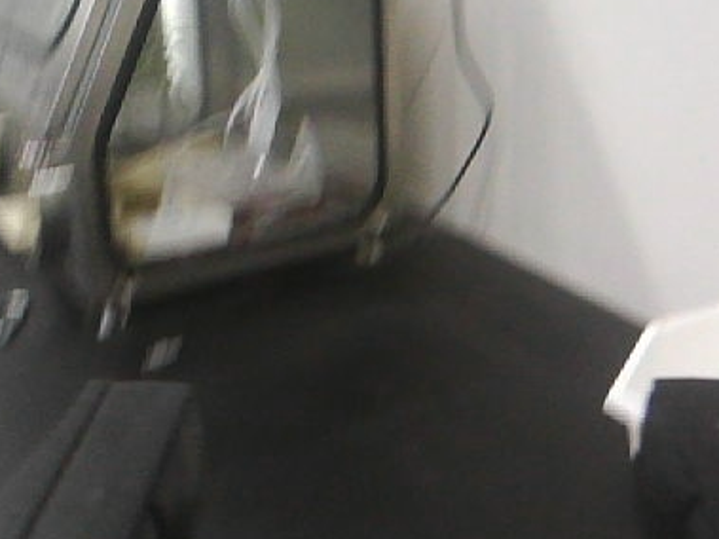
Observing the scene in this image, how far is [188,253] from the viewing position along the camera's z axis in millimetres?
1243

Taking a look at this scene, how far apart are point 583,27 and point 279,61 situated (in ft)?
1.411

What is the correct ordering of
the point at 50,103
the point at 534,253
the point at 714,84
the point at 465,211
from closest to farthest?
the point at 714,84, the point at 50,103, the point at 534,253, the point at 465,211

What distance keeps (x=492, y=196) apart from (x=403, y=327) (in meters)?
0.299

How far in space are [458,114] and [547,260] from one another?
265 mm

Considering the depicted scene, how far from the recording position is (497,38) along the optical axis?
1.228 m

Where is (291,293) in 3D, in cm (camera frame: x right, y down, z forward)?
(-8.9, 3.0, 124.7)

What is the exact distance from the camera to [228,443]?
908 millimetres

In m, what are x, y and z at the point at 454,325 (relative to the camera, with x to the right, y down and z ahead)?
(0.113, 0.066, 1.117)

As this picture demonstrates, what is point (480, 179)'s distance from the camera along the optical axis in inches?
52.75

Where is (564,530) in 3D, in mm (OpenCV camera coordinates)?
(160, 202, 743)

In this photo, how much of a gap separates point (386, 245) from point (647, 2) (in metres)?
0.541

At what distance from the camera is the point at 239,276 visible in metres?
1.303

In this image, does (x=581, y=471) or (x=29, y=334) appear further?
(x=29, y=334)

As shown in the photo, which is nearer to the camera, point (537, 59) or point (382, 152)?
point (537, 59)

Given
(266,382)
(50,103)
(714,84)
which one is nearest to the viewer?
(714,84)

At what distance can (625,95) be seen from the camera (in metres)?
1.032

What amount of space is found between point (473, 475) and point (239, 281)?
1.806 ft

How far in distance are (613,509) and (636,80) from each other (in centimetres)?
48.2

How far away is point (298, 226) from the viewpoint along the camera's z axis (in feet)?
4.255

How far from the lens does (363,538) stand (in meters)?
0.758

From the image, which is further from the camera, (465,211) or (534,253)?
(465,211)

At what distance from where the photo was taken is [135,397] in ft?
0.359
